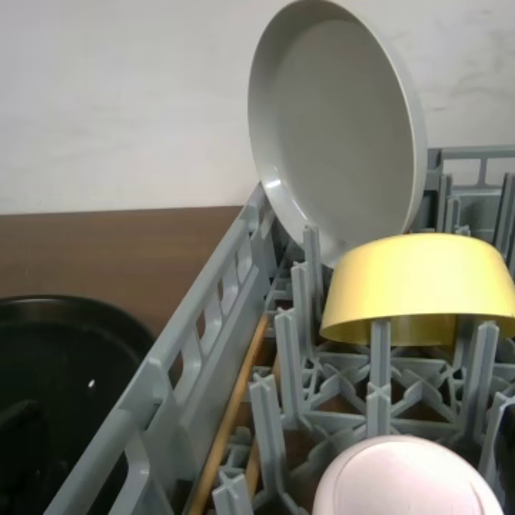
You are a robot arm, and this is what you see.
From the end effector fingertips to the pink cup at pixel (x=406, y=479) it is 7cm.
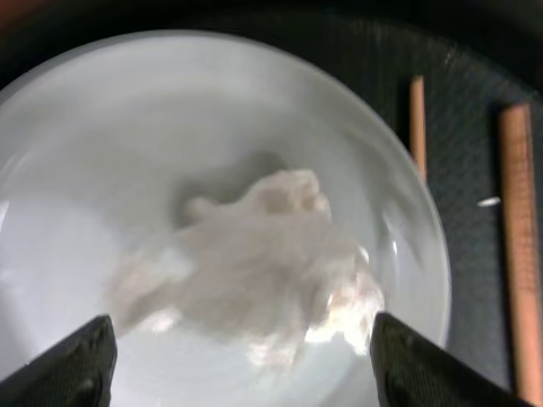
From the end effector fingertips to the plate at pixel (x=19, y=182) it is 11cm.
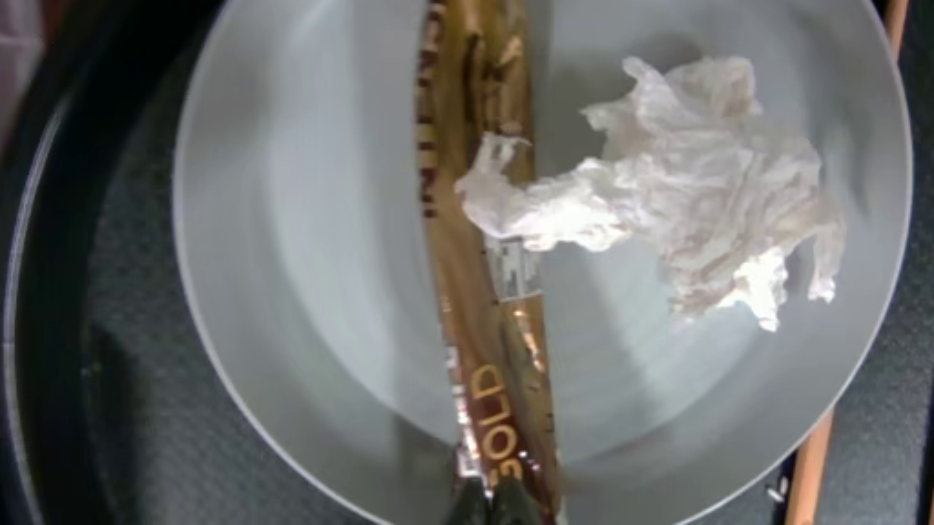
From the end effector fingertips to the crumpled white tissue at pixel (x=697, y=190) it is 8cm.
